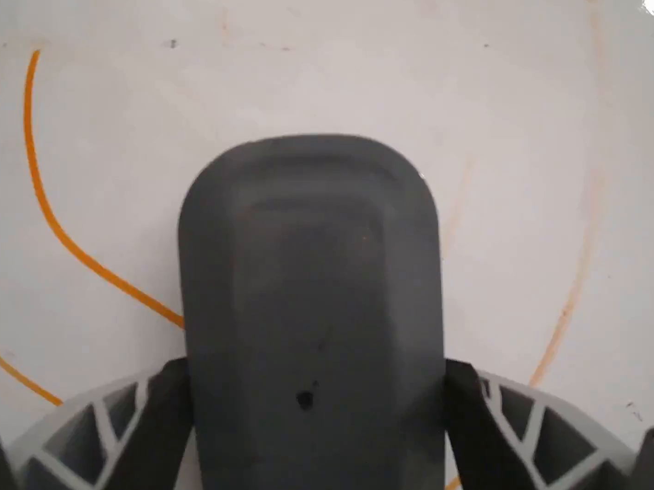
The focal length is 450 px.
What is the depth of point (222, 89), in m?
0.117
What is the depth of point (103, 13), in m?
0.114
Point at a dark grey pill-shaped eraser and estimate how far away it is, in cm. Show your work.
Location: (306, 235)
Endpoints: (192, 386), (443, 370)
Size in pixels = √((443 − 192)² + (386 − 370)²) = 252 px
True size ≈ 5.5 cm
Depth = focal length × true size / size in pixels = 450 × 5.5 / 252 = 9.8 cm
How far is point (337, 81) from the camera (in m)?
0.118
